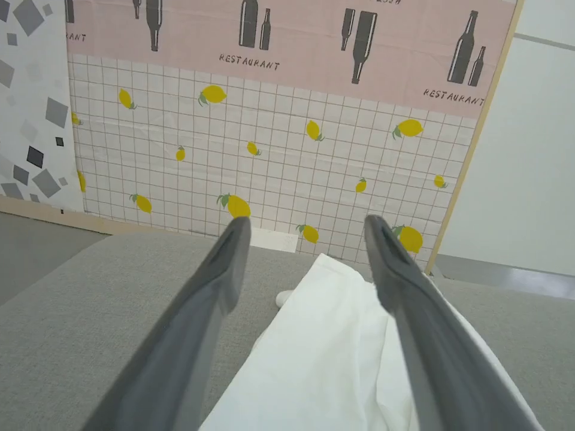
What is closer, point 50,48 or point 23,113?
point 50,48

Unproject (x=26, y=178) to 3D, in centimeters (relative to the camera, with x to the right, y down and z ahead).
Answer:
(-94.1, -13.2, 103.7)

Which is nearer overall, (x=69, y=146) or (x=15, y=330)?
(x=15, y=330)

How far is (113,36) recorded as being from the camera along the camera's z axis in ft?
2.667

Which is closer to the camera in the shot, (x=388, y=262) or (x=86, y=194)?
(x=388, y=262)

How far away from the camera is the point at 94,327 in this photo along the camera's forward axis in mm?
300

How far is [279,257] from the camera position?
1.551 ft

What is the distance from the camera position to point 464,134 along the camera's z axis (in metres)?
0.817

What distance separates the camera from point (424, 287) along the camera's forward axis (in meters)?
0.074

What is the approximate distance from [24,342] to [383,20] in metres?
0.927

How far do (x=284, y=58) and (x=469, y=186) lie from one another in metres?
0.777

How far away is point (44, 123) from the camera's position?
94.2 cm

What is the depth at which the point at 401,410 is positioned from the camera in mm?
236

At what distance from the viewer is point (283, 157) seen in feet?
2.961

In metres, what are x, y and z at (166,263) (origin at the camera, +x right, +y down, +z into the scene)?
(-0.170, 0.066, 0.416)

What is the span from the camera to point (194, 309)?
0.242 ft

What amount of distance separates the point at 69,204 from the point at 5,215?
31.7cm

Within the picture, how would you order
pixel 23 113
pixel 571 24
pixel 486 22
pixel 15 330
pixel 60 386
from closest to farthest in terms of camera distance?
pixel 60 386 → pixel 15 330 → pixel 486 22 → pixel 571 24 → pixel 23 113

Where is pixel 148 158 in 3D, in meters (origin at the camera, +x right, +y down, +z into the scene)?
(-0.454, -0.187, 0.957)

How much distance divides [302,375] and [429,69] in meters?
0.829

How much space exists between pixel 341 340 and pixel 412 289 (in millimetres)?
232

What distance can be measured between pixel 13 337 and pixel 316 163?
2.514 ft

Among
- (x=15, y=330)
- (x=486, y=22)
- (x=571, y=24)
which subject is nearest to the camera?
(x=15, y=330)
